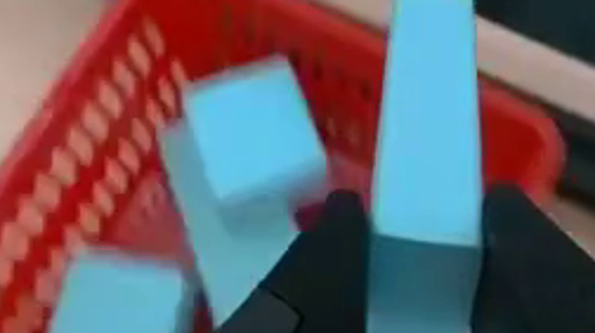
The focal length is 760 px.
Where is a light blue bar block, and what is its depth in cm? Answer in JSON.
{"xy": [121, 324], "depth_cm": 18.5}
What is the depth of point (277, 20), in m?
0.19
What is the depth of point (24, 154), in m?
0.18
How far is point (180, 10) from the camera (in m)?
0.20
